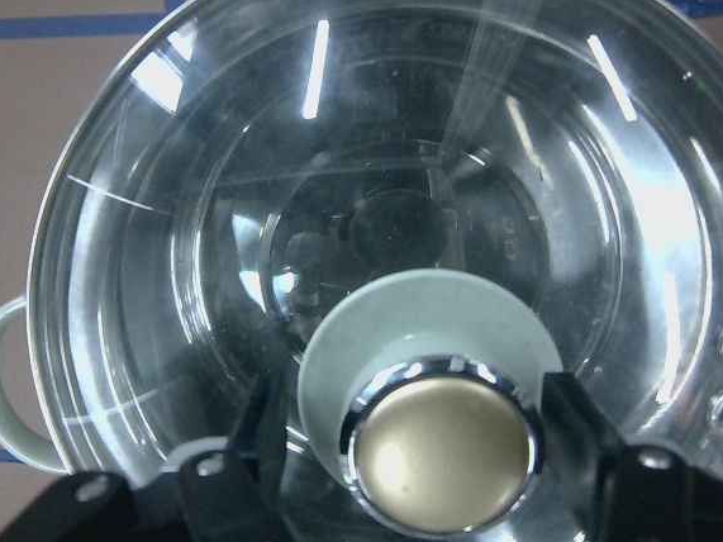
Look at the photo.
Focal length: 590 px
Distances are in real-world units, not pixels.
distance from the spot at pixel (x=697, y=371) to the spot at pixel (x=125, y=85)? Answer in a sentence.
A straight line from the spot at pixel (x=697, y=371) to the spot at pixel (x=125, y=85) would be 20.6 cm long.

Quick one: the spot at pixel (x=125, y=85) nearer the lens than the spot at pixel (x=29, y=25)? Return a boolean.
true

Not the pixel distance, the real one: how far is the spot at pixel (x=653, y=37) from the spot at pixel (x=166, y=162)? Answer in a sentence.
distance from the spot at pixel (x=653, y=37) to the spot at pixel (x=166, y=162) is roughly 15.3 cm

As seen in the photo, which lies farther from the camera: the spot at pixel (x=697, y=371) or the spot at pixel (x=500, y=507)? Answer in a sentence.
Between the spot at pixel (x=500, y=507) and the spot at pixel (x=697, y=371), the one that lies farther from the camera is the spot at pixel (x=697, y=371).

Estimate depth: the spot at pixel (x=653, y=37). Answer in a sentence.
The range from the camera to the spot at pixel (x=653, y=37) is 16.7 cm.

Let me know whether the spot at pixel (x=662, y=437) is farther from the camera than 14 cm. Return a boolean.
true

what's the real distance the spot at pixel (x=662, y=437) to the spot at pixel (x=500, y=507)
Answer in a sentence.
Taking depth into account, the spot at pixel (x=662, y=437) and the spot at pixel (x=500, y=507) are 10.4 cm apart.

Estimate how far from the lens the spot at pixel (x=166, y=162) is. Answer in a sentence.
The depth of the spot at pixel (x=166, y=162) is 19.2 cm.

